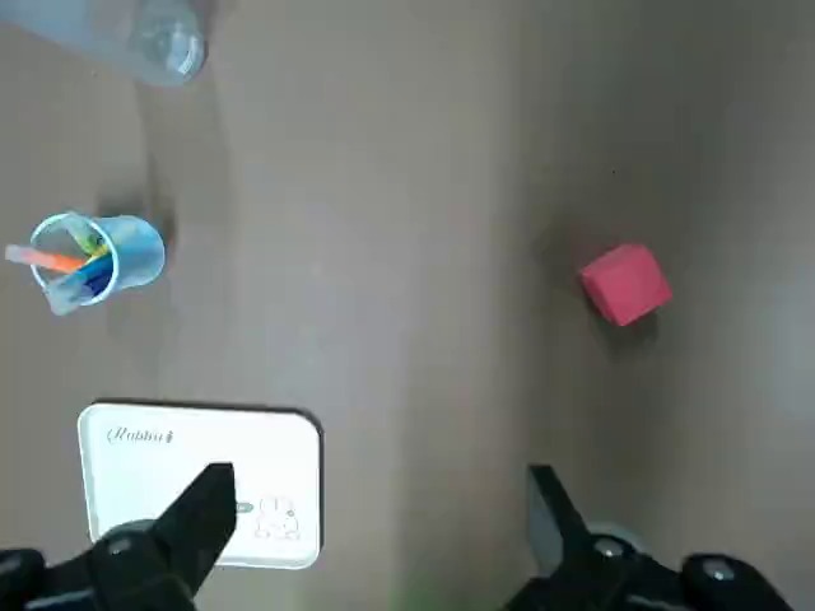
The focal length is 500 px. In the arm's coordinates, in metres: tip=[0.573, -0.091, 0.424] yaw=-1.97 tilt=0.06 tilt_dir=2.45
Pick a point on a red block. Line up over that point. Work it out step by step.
Red block: pixel (627, 285)
Spot straight below the gripper: (415, 288)
Gap right in the picture ≈ 0.217 m
Gap up in the picture ≈ 0.010 m
Picture right, in the arm's axes = (cos(yaw), sin(yaw)) = (cos(-1.97), sin(-1.97)) = (-0.389, -0.921)
Picture up, in the arm's axes = (-sin(yaw), cos(yaw)) = (0.921, -0.389)
Move = gap right · picture right + gap up · picture up = 0.217 · (-0.389, -0.921) + 0.010 · (0.921, -0.389) = (-0.075, -0.204) m
Target = tip + move = (0.573, -0.091) + (-0.075, -0.204) = (0.498, -0.295) m
Distance to move = √((-0.075)² + (-0.204)²) = 0.217 m
Lined up to begin with (within 0.02 m)? 0.217 ≥ 0.02, so no
